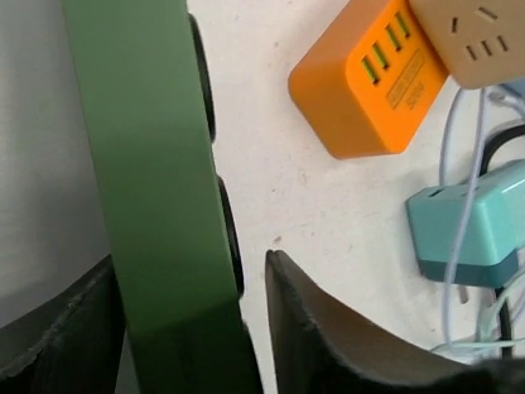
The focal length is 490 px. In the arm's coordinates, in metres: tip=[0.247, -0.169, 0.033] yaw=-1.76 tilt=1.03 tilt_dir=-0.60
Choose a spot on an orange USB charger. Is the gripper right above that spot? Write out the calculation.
Orange USB charger: pixel (367, 82)
Going straight down, the gripper lands at: (199, 257)
Error right in the picture: about 0.074 m
Error up in the picture: about 0.063 m
Picture right, in the arm's axes = (cos(yaw), sin(yaw)) = (cos(-1.76), sin(-1.76)) = (-0.188, -0.982)
Picture up, in the arm's axes = (-sin(yaw), cos(yaw)) = (0.982, -0.188)
Move = error right * picture right + error up * picture up = 0.074 * (-0.188, -0.982) + 0.063 * (0.982, -0.188) = (0.048, -0.085) m
New position = tip + move = (0.247, -0.169) + (0.048, -0.085) = (0.295, -0.254) m
Distance to move = sqrt(0.048^2 + (-0.085)^2) = 0.098 m
Lined up (within 0.02 m)? 0.098 >= 0.02, so no
